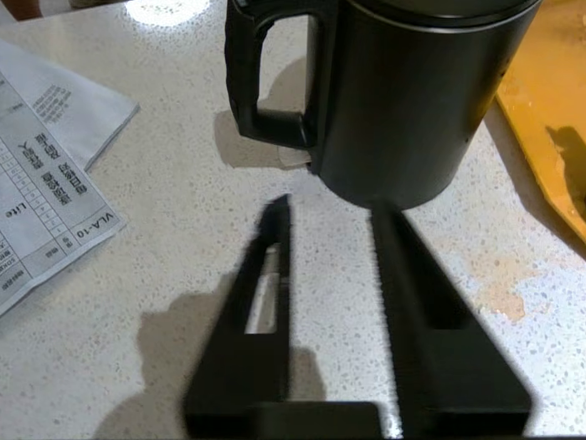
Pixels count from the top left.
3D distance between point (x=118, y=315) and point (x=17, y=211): 13.1 centimetres.
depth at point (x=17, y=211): 34.1 centimetres.
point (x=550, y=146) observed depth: 32.4 centimetres.
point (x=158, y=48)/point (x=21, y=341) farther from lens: Point (x=158, y=48).
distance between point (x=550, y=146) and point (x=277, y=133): 22.0 centimetres.
